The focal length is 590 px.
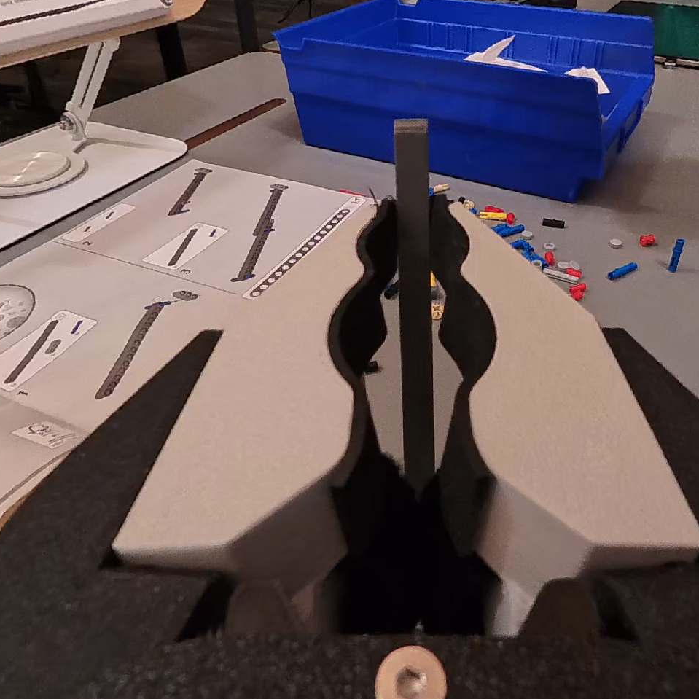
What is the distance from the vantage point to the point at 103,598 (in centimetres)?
6.7

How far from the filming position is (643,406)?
7.9 centimetres

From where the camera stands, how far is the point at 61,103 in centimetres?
257.1

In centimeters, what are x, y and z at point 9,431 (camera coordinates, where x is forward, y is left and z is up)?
(28.3, 14.4, -3.1)

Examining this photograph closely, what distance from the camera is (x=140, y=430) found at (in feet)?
0.275

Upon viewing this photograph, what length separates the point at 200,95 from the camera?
67.6 cm

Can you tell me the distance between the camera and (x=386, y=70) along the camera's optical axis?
0.444m

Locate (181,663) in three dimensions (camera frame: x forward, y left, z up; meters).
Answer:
(0.057, 0.014, -0.026)

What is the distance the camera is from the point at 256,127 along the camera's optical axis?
0.596m

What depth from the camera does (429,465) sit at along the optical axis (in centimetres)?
15.7

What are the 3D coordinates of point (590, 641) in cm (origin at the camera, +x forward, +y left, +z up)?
(5.4, -2.2, -2.6)

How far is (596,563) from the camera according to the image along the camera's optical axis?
0.064 m
